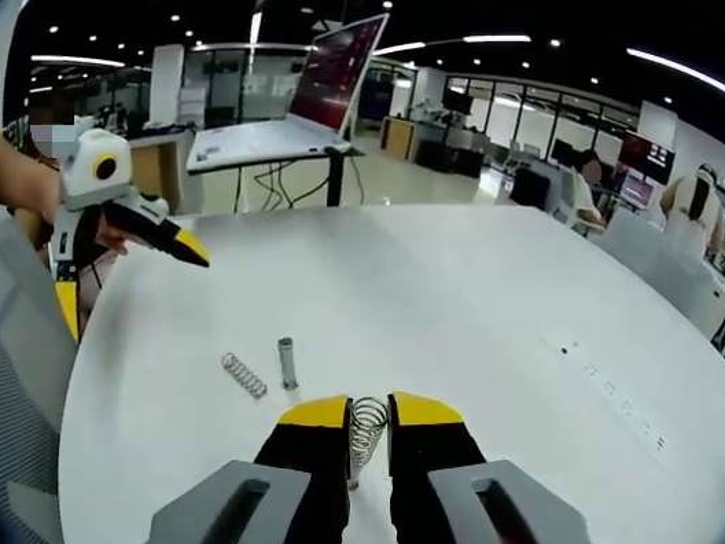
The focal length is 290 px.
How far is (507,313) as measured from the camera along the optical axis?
1.249 feet

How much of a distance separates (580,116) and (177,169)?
6438mm

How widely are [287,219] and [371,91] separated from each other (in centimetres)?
604.3

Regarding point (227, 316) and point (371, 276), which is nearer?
point (227, 316)

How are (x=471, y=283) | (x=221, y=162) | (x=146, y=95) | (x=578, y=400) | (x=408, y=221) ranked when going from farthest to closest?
(x=146, y=95)
(x=408, y=221)
(x=471, y=283)
(x=221, y=162)
(x=578, y=400)

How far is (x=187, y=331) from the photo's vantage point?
27.3 centimetres

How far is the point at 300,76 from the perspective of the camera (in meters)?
0.606

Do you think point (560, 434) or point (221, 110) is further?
point (221, 110)

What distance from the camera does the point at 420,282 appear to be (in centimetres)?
42.1

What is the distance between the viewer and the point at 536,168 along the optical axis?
4.211 metres

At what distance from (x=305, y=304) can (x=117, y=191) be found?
0.252 metres

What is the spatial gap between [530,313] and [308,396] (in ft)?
1.120

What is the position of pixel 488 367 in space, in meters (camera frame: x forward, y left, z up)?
(0.292, -0.140, -0.107)

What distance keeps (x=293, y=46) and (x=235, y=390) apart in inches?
245.11

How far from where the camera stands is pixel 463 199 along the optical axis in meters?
3.655

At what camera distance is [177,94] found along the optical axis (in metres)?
3.886

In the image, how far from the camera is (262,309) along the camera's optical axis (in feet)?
1.071

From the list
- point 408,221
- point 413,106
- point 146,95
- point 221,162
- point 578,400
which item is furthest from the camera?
point 413,106

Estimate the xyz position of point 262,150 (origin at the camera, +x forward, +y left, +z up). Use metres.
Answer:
(0.405, 0.154, 0.188)

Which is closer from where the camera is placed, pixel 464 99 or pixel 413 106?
pixel 464 99

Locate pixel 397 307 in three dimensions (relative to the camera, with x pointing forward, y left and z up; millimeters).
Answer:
(365, -44, -44)

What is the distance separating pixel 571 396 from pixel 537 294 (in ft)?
0.713

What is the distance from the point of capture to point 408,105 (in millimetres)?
5453
